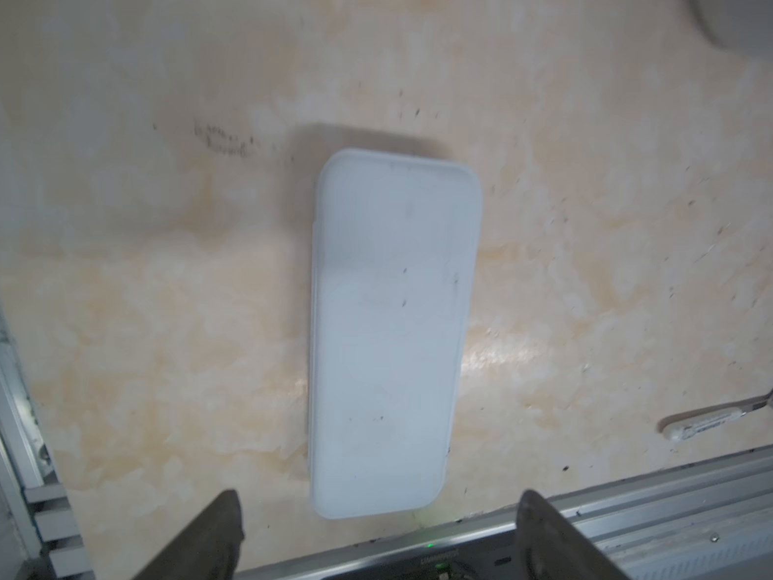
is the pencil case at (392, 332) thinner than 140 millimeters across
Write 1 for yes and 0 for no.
1
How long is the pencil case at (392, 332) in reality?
203 millimeters
